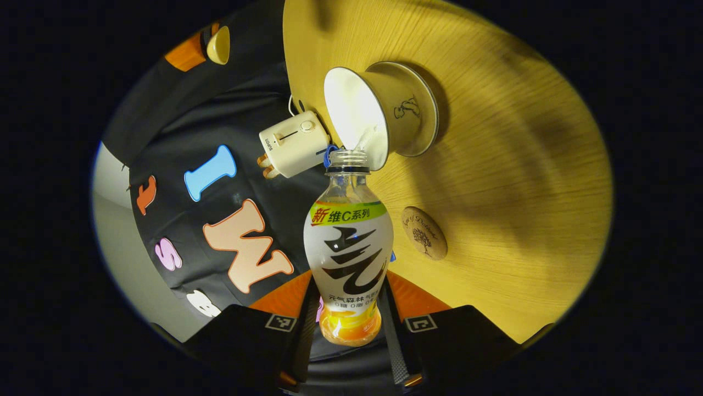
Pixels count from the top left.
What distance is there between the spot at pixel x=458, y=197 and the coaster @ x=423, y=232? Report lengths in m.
0.099 meters
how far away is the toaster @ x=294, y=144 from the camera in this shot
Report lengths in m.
0.368 meters
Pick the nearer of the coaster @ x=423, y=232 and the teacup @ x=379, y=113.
The teacup
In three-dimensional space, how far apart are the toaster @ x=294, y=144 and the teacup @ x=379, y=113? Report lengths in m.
0.338 meters
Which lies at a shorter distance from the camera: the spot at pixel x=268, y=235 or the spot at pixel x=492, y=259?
The spot at pixel x=492, y=259
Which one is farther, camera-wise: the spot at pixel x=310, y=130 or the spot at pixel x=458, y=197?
The spot at pixel x=310, y=130
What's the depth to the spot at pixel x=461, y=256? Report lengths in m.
0.163 meters
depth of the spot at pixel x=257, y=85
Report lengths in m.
0.552 meters
